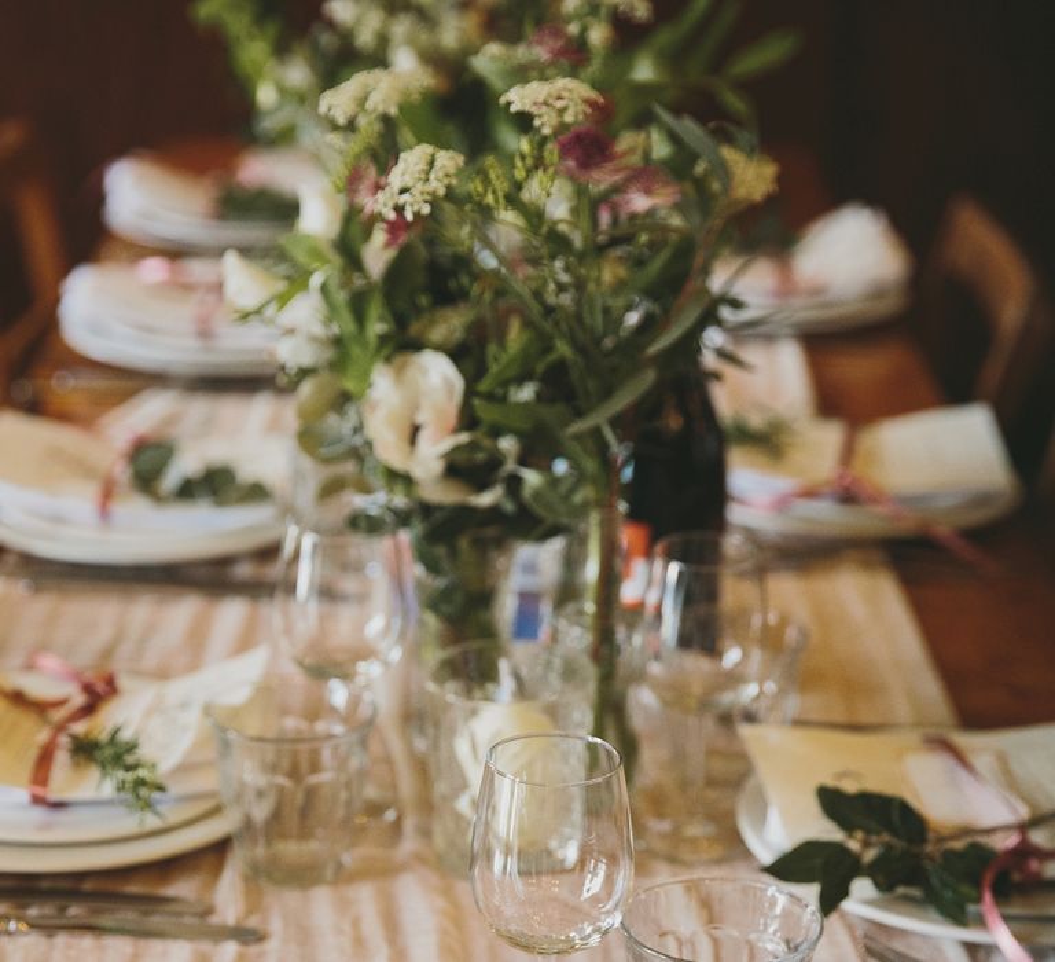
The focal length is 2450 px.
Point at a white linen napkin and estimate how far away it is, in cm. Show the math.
Location: (900, 774)
Endpoints: (757, 774), (1054, 774)
Apparent size = 1054 − 757 = 297 px
Actual size ≈ 18.9 cm
Distance from the camera = focal length × actual size / apparent size = 2450 × 18.9 / 297 = 155.9 cm
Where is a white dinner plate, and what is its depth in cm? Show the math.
Location: (863, 518)
Endpoints: (731, 521), (1017, 505)
Apparent size = √((1017 − 731)² + (521 − 505)²) = 286 px
Actual size ≈ 23.5 cm
Distance from the camera = focal length × actual size / apparent size = 2450 × 23.5 / 286 = 201.3 cm
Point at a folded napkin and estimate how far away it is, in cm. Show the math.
Location: (885, 458)
Endpoints: (731, 463), (1006, 455)
Apparent size = √((1006 − 731)² + (463 − 455)²) = 275 px
Actual size ≈ 23.6 cm
Distance from the camera = focal length × actual size / apparent size = 2450 × 23.6 / 275 = 210.3 cm
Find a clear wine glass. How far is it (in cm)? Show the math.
Location: (344, 620)
Endpoints: (324, 532), (385, 821)
Apparent size = √((385 − 324)² + (821 − 532)²) = 295 px
Actual size ≈ 19.5 cm
Distance from the camera = focal length × actual size / apparent size = 2450 × 19.5 / 295 = 161.9 cm
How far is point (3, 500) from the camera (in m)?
1.953
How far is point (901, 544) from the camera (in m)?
2.006
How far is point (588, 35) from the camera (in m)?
1.621
